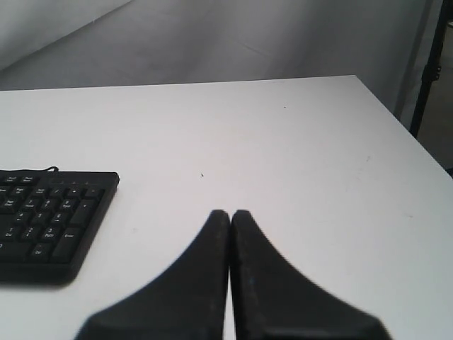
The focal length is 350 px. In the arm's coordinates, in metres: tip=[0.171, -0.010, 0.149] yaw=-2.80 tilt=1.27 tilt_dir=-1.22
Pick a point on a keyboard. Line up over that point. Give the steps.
Keyboard: pixel (52, 212)
Going straight down, the gripper lands: below the picture
Gap right in the picture ≈ -0.177 m
Gap up in the picture ≈ 0.170 m
Picture right, in the arm's axes = (cos(yaw), sin(yaw)) = (cos(-2.80), sin(-2.80)) = (-0.942, -0.335)
Picture up, in the arm's axes = (-sin(yaw), cos(yaw)) = (0.335, -0.942)
Move = gap right × picture right + gap up × picture up = -0.177 × (-0.942, -0.335) + 0.170 × (0.335, -0.942) = (0.224, -0.101) m
Goal = tip + move = (0.171, -0.010) + (0.224, -0.101) = (0.395, -0.111) m
Length of the move = √(0.224² + (-0.101)²) = 0.246 m
Lined up before the move (within 0.02 m)? 0.246 ≥ 0.02, so no
